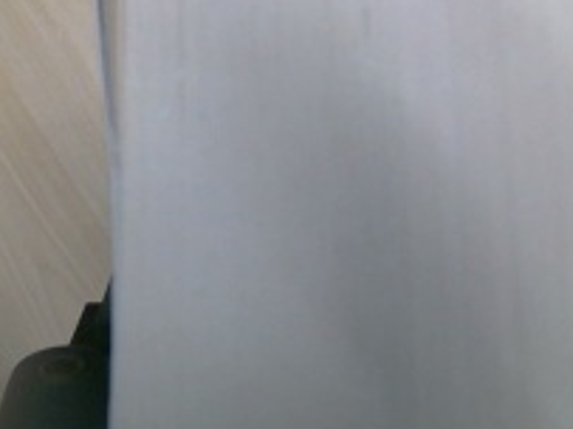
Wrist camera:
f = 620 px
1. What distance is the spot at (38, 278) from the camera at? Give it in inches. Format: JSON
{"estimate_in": 12.1}
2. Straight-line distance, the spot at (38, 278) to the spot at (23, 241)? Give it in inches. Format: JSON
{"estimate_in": 0.8}
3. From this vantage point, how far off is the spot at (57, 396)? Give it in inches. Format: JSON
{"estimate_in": 2.8}
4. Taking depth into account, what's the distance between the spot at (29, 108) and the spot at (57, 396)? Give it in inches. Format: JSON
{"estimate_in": 11.3}
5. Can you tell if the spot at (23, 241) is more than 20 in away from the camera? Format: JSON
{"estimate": false}
